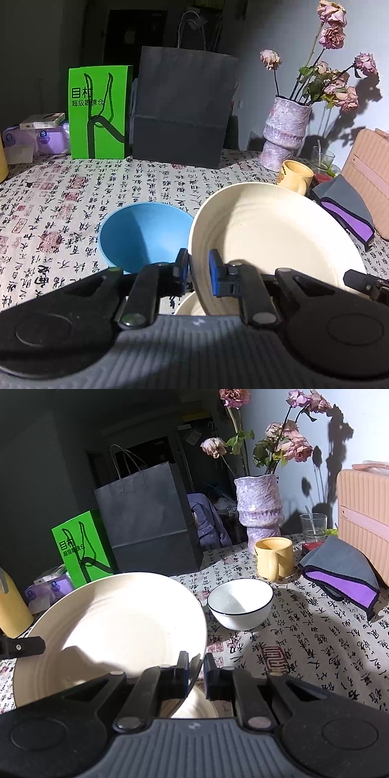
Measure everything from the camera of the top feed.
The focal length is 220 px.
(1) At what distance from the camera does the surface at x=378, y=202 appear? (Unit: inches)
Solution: about 19.7 inches
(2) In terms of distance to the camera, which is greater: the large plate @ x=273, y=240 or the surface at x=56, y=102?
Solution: the surface at x=56, y=102
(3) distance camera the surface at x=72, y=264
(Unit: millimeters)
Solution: about 331 millimeters
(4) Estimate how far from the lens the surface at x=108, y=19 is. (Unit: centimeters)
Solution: about 333.6 centimeters
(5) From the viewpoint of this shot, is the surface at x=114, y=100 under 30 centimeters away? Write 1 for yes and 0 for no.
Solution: 0
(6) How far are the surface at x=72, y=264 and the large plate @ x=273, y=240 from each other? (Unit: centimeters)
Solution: about 32.2 centimeters
